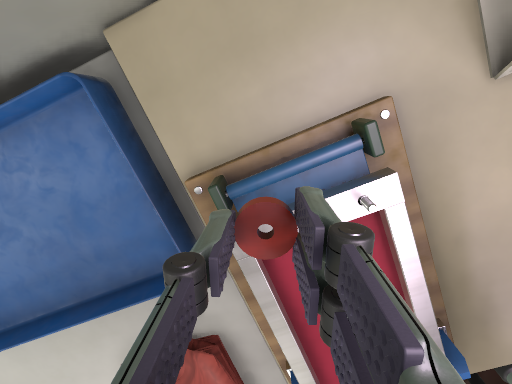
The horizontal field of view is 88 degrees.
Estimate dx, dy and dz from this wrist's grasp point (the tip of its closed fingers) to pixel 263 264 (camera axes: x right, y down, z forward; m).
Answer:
(0.004, 0.054, 0.156)

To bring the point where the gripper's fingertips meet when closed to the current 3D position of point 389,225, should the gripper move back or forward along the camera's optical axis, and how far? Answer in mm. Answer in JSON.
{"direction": "forward", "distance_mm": 121}

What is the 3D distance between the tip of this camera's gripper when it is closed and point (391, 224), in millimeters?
173

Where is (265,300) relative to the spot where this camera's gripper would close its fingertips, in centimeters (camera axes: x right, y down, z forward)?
(0.6, 9.2, 15.3)

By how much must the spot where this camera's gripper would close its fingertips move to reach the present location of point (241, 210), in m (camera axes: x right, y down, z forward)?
(-0.012, -0.014, 0.011)

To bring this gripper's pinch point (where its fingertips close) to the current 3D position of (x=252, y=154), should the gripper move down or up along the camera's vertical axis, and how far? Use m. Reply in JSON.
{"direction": "up", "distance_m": 0.065}

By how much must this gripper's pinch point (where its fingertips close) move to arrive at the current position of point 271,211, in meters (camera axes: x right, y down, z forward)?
(0.004, -0.014, 0.008)

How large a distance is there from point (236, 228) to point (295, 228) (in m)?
0.031

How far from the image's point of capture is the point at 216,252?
0.102 meters

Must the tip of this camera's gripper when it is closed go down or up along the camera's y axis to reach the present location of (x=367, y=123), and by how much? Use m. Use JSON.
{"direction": "up", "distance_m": 0.085}

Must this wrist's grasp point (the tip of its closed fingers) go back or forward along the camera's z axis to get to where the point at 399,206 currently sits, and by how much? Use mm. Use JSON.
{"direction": "forward", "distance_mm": 115}

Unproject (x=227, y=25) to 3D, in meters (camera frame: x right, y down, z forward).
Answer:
(-0.029, -0.168, 0.267)

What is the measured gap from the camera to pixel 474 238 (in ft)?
1.090

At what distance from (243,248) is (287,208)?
0.033 meters

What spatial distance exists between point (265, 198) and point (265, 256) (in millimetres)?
32

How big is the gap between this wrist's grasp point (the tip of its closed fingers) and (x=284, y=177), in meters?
0.142

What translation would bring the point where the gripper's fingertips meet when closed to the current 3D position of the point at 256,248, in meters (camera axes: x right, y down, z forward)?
(-0.004, 0.007, 0.015)

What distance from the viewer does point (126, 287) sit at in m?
0.424

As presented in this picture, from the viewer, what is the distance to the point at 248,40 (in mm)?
270

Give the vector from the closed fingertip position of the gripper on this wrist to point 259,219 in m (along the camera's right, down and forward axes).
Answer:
(-0.002, -0.010, 0.009)
